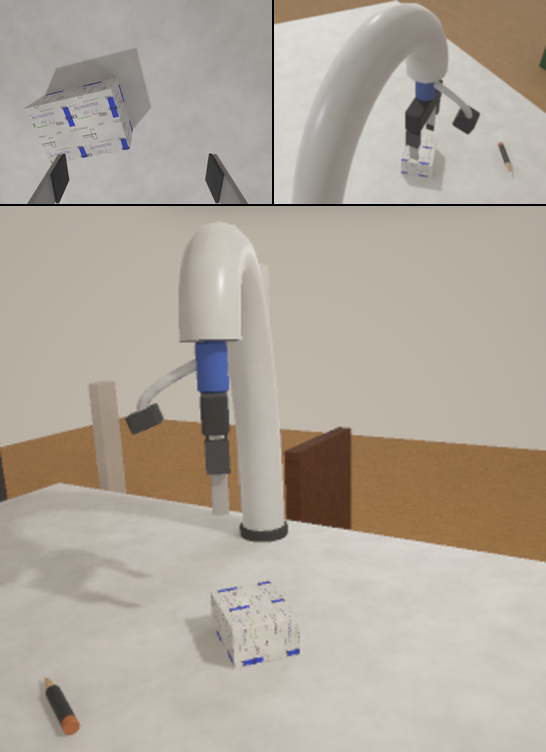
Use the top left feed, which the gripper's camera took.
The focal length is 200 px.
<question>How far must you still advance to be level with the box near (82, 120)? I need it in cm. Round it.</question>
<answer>11 cm</answer>
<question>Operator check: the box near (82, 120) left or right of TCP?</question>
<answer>Left</answer>
